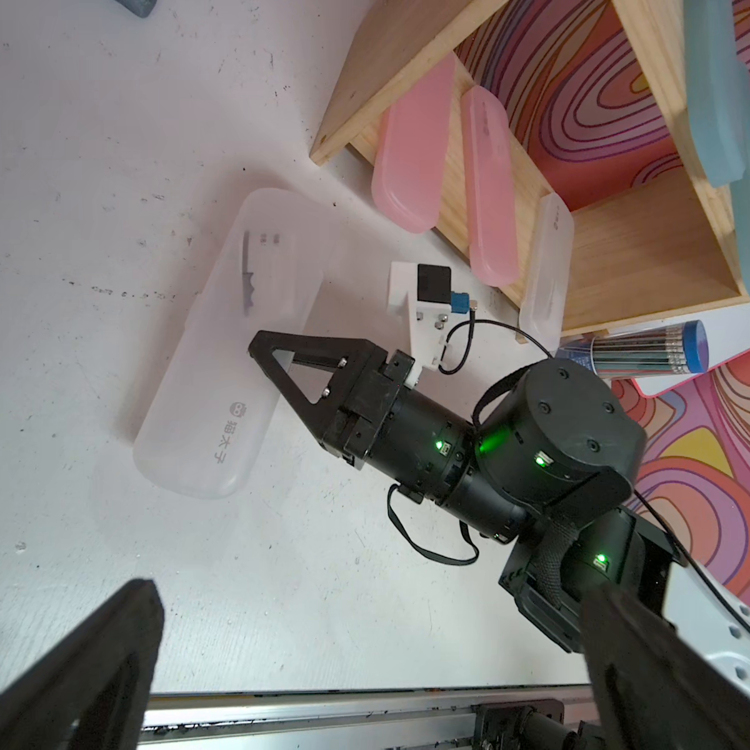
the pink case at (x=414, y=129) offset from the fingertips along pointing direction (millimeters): 395
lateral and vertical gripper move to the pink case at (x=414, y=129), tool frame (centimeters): 3.2 to the right; 9.9 up
